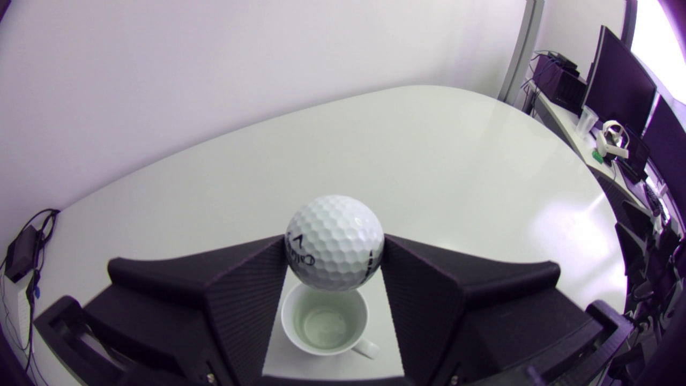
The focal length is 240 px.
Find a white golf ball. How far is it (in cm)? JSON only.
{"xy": [335, 243], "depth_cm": 10.8}
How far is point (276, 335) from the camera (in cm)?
25.8
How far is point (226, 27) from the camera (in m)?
0.38
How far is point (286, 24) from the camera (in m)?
0.44
